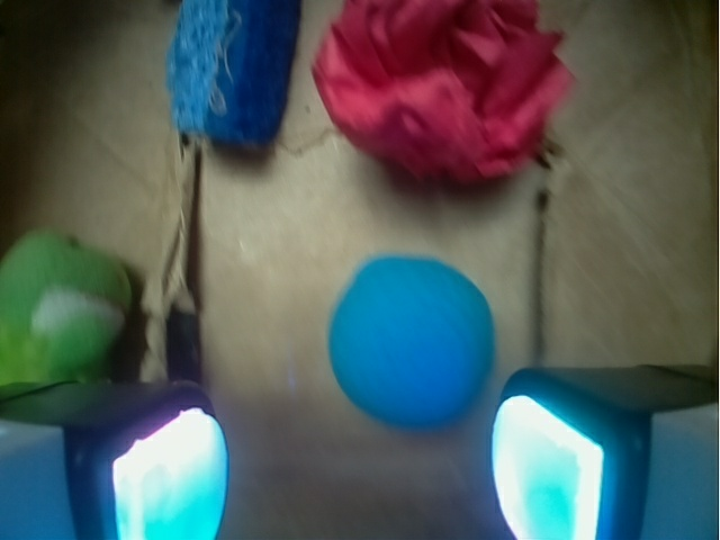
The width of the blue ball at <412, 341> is four centimetres.
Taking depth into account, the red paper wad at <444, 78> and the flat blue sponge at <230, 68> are five centimetres apart.
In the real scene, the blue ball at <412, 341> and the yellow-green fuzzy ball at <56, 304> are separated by eight centimetres, point to point.
